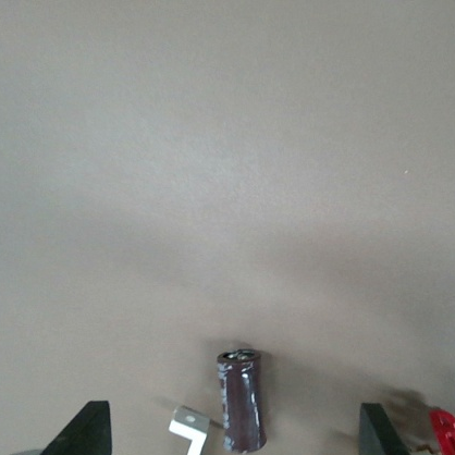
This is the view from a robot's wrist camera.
Operator: Does the hand's line of travel pass the capacitor at x=241, y=400 at a distance of 4.9 centimetres or less?
Robot: yes
Operator: Along the tool's pointing axis, how far past the tip is the capacitor at x=241, y=400?
Robot: Approx. 10.4 centimetres.
